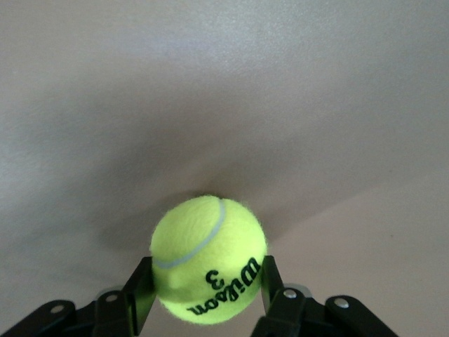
**Question:** width of the tennis ball at <208, 247>?
A. 5.8 centimetres
B. 11.4 centimetres
**Answer:** A

**Question:** In this picture, how far from the camera is the tennis ball at <208, 247>?
A. 27.4 centimetres
B. 12.7 centimetres
C. 2.7 centimetres
D. 5.9 centimetres
**Answer:** B

